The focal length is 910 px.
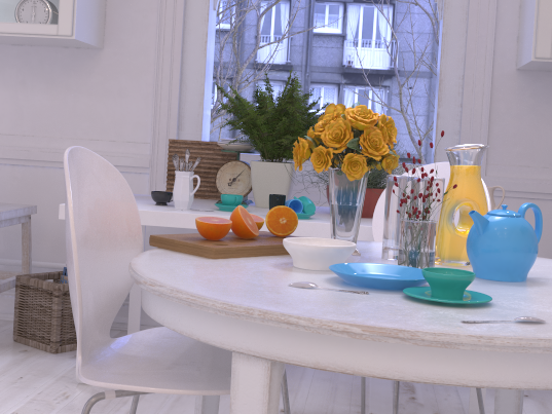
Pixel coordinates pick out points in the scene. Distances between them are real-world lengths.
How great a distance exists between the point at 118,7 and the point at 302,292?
2790 millimetres

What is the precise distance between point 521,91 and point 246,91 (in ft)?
12.3

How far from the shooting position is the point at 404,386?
3.39 meters

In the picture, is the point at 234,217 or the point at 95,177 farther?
the point at 234,217

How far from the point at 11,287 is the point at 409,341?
9.05 feet

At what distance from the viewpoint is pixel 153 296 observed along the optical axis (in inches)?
63.0

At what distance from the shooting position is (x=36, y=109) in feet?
13.4

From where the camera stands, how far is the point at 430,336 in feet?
4.13

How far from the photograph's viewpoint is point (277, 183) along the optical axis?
11.1 ft

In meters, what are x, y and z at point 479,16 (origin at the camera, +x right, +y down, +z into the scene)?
(0.86, -0.80, 3.84)

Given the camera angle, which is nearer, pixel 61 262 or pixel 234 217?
pixel 234 217

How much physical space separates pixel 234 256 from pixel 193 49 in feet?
7.52

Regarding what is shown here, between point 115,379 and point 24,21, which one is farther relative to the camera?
point 24,21

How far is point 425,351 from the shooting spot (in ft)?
4.22

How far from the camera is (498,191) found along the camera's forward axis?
152 inches

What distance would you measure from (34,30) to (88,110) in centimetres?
51

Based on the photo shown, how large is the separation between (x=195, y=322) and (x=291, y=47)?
19.6 ft

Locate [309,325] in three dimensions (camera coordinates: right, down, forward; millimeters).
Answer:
(48, 167, 1301)

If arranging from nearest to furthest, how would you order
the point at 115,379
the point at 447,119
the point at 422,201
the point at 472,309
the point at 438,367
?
1. the point at 438,367
2. the point at 472,309
3. the point at 115,379
4. the point at 422,201
5. the point at 447,119

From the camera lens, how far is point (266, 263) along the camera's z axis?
1.84 meters

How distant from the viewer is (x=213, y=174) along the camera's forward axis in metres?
3.70

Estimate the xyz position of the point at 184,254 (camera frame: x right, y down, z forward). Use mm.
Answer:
(-191, 98, 1903)

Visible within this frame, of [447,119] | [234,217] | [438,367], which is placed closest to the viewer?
[438,367]
